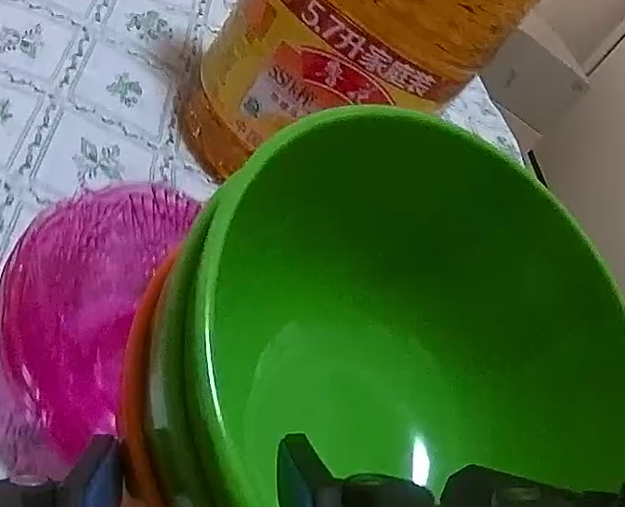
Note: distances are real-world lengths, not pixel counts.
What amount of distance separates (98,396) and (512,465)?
19.1cm

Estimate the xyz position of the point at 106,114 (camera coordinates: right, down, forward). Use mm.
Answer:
(-140, -97, 457)

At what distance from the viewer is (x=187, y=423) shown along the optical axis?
0.126 metres

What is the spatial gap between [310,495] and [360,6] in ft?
1.141

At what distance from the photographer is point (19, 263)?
286 millimetres

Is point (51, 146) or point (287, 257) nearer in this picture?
point (287, 257)

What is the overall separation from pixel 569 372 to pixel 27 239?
0.231 meters

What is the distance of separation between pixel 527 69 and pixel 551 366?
1.576 meters

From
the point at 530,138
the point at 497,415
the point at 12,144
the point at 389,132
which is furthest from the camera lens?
the point at 530,138

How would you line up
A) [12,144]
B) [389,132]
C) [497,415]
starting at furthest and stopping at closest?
[12,144]
[497,415]
[389,132]

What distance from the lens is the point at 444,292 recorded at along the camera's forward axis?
217mm

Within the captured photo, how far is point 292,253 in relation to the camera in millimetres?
196

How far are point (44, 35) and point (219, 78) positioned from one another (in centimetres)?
13.8

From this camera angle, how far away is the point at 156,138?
1.563 ft

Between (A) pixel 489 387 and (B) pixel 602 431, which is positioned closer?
(B) pixel 602 431

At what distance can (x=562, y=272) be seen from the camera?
0.207m

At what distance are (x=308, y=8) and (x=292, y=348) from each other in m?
0.277

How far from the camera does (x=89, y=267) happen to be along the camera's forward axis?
33.4cm

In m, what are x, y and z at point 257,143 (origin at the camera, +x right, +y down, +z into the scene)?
(-0.036, -0.075, 0.468)

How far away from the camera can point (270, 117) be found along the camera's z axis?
0.456 m

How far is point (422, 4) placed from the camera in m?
0.396

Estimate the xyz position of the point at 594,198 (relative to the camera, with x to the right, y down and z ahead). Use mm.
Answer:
(768, -149, 1771)
